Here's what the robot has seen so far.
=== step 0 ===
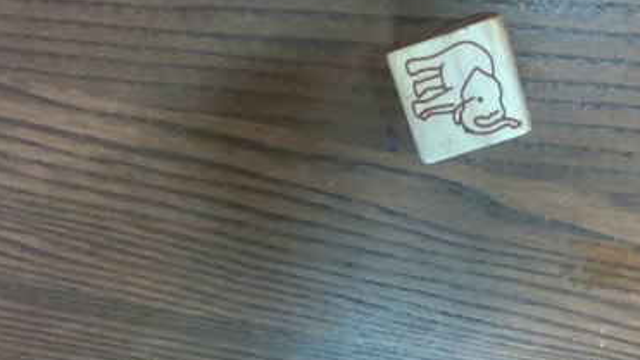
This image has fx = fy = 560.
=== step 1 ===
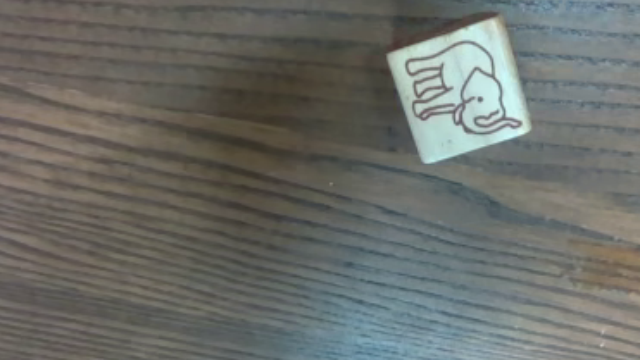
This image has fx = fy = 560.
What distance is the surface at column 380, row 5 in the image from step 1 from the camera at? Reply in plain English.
Its depth is about 6.4 inches.
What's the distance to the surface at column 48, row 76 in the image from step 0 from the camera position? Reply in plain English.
That's 7.4 inches.
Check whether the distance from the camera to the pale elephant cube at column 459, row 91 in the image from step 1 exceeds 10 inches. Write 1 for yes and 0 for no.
0
